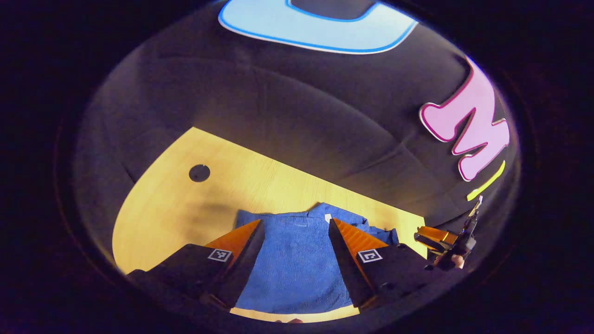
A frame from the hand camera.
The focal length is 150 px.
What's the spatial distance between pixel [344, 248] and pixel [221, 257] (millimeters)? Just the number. 83
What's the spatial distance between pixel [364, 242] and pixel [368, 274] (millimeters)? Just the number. 42
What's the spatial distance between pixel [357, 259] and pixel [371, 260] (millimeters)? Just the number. 9
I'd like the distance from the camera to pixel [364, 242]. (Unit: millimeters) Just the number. 90
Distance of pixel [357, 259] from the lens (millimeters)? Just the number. 68
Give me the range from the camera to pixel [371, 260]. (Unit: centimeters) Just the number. 6.3
